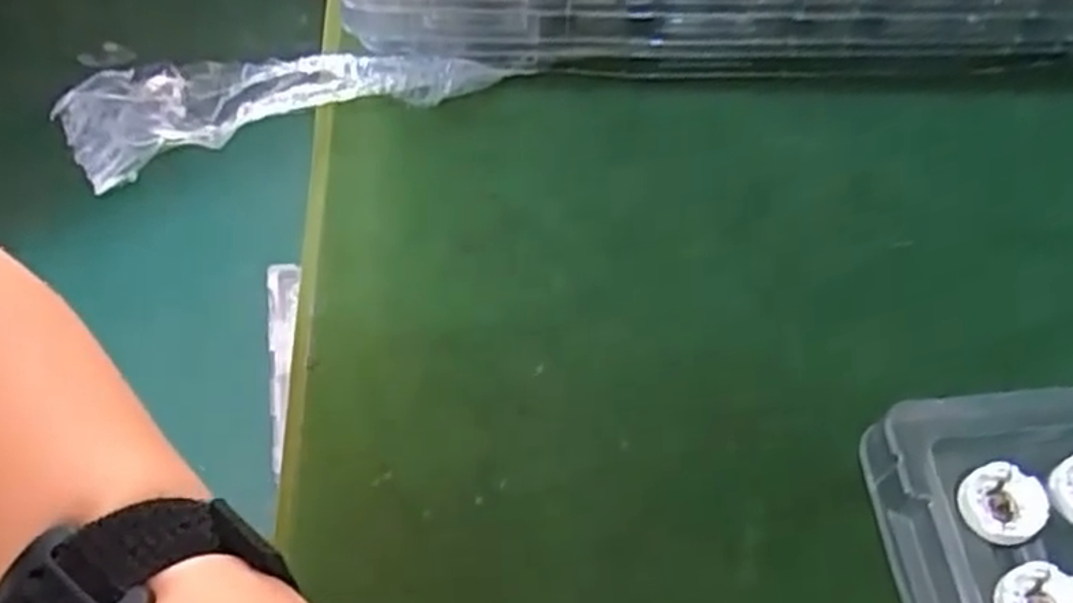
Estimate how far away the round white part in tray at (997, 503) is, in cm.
26.5
